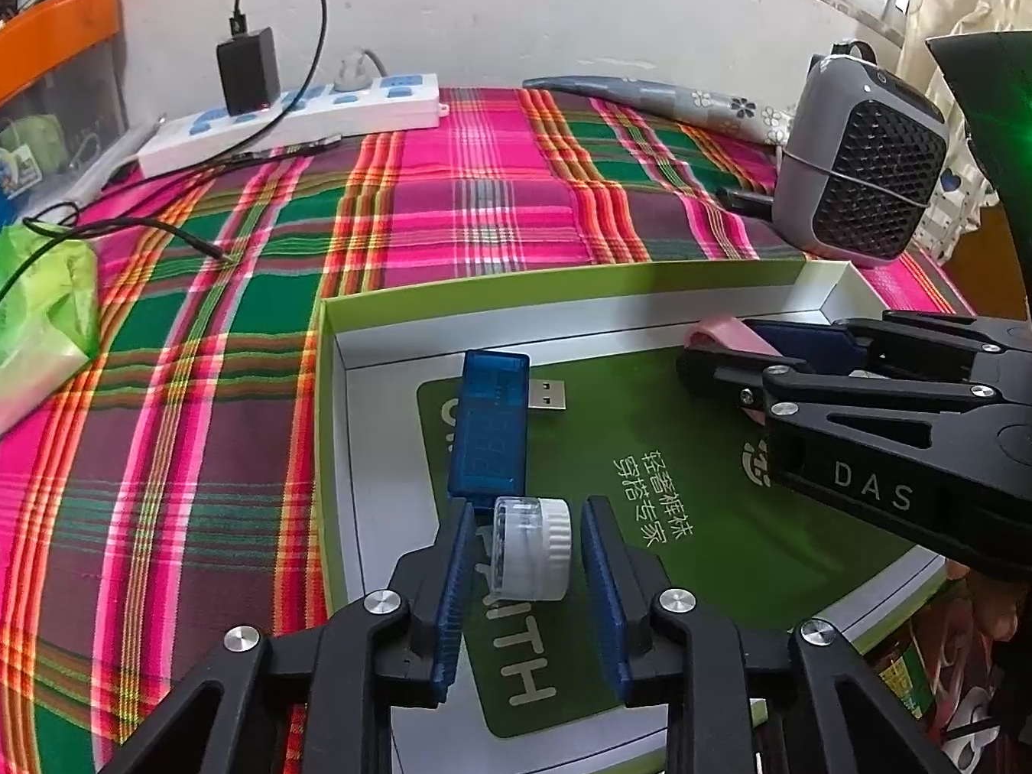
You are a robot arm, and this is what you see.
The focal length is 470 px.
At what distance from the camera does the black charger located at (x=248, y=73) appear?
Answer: The z-distance from the camera to the black charger located at (x=248, y=73) is 24.8 cm.
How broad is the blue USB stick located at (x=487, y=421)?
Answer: In reality, the blue USB stick located at (x=487, y=421) is 2.1 cm wide.
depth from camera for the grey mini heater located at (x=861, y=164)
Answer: In this image, the depth of the grey mini heater located at (x=861, y=164) is roughly 19.2 cm.
